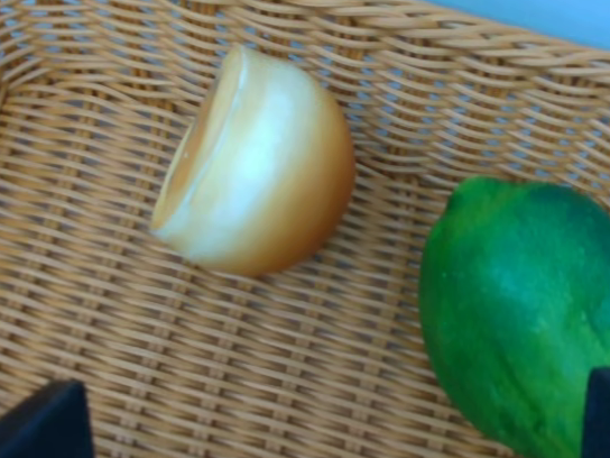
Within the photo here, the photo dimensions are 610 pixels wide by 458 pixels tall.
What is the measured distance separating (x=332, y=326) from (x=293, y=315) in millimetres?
14

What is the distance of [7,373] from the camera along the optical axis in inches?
8.72

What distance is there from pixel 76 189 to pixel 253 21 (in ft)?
0.282

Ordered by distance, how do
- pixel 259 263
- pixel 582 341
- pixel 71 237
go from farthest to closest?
1. pixel 71 237
2. pixel 259 263
3. pixel 582 341

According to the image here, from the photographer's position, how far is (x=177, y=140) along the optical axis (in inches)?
9.82

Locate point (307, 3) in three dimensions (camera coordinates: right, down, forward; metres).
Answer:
(0.001, -0.068, 0.208)

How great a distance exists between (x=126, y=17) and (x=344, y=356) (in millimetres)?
135

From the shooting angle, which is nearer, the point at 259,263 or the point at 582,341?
the point at 582,341

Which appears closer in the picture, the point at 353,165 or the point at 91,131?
the point at 353,165

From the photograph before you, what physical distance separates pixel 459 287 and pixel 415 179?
7.0cm

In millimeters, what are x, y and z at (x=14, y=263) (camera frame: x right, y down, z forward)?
(-98, 12, 231)

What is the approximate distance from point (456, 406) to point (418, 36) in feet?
0.379

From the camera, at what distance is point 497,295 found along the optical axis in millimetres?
185

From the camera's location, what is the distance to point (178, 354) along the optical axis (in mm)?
227

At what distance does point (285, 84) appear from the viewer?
0.629 ft

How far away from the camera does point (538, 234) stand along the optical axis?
7.34 inches

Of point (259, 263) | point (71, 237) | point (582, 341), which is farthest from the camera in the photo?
point (71, 237)

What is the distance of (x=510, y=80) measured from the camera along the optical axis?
8.55 inches

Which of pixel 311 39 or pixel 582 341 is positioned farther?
pixel 311 39

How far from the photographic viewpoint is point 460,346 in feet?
0.635

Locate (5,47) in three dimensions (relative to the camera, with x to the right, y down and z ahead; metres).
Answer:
(-0.104, -0.063, 0.238)

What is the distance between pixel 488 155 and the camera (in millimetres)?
241

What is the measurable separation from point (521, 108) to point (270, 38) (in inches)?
3.38
